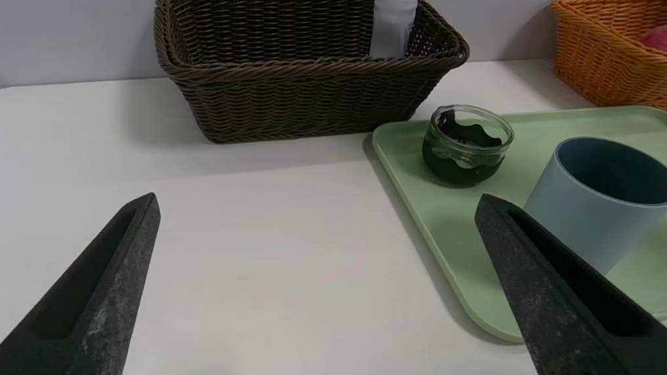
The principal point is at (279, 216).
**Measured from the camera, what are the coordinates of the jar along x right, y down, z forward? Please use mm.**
(170, -56, 367)

